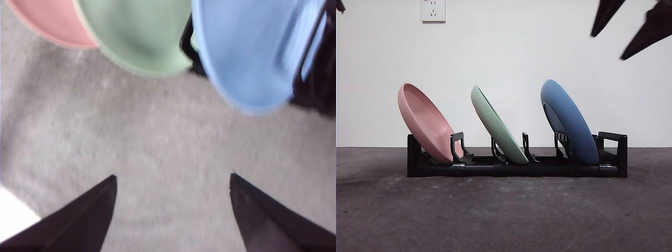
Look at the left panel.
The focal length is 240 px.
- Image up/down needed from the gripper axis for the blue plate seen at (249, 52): Up
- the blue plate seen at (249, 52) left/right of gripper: Right
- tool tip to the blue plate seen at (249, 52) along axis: 0.157 meters
